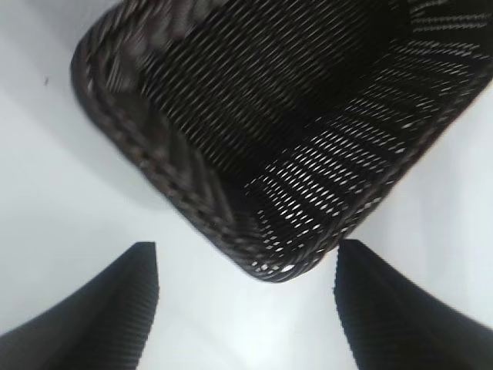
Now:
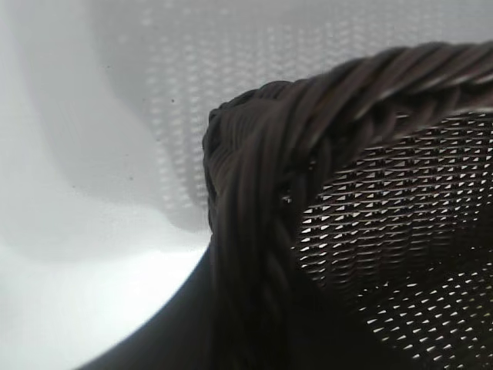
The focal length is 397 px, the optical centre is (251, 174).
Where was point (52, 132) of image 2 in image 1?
hidden
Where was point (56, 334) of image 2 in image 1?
[169, 260]
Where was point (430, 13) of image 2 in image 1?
out of view
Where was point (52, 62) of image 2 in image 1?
hidden
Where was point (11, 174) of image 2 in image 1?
[106, 156]
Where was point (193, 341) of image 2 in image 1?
on the gripper
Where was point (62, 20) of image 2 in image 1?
hidden
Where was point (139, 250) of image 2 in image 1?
hidden
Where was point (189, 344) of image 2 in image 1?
on the gripper
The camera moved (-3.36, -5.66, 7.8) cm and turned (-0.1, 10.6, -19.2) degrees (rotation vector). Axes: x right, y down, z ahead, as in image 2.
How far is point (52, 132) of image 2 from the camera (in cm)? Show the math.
Match in image 1: hidden, so can't triangulate
Depth ≈ 19.1 cm
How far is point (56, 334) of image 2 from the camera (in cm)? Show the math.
Match in image 1: (169, 260)
Lens distortion: small
Corrected for the turn = (169, 260) rotated by (0.1, -10.6, 19.2) degrees = (64, 218)
Disparity in y = 218 - 334 = -116 px
Pixels from centre = 218 - 174 = 44 px
Depth = (focal length * move down - pixels from centre * move ahead) / disparity = (397 * (-5.66) - 44 * 7.8) / (-116) = (-2247.02 - 343.2) / (-116) = -2590.22 / (-116) = 22.3 cm
